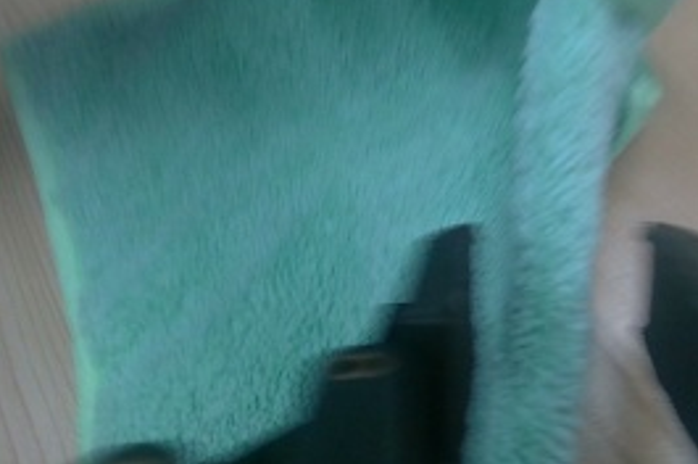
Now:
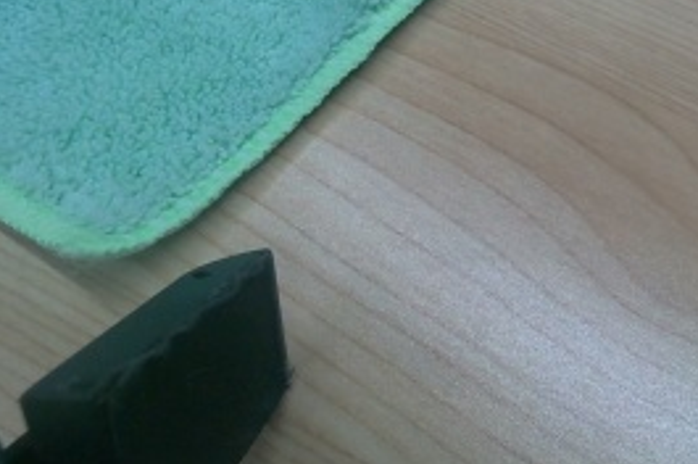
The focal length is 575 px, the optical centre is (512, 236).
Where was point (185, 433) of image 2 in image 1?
on the gripper
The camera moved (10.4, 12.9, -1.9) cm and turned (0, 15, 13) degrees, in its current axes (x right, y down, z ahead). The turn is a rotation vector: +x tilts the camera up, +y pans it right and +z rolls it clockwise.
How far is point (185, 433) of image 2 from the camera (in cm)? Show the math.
Match in image 1: it moves with the camera, so can't triangulate
Depth by eye ~ 6.2 cm
